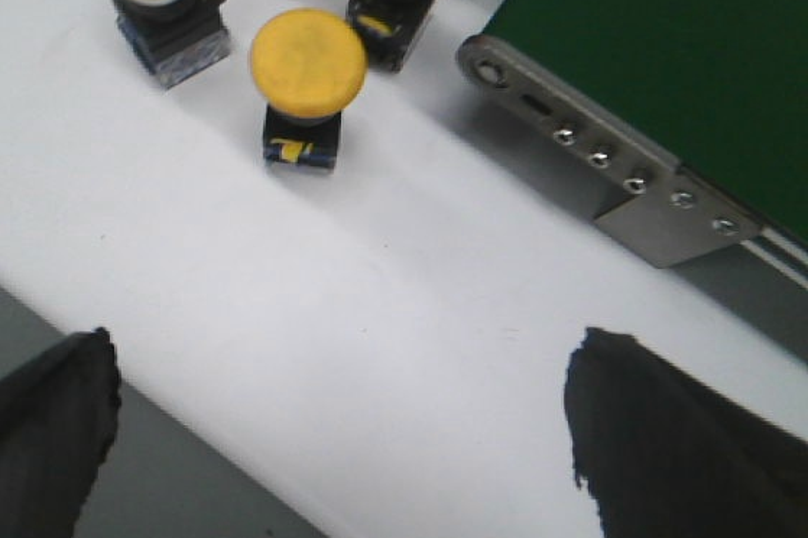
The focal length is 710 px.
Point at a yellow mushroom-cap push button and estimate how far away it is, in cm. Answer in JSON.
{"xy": [308, 62], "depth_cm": 22.9}
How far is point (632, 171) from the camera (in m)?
0.243
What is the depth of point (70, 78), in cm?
29.6
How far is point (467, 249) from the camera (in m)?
0.293
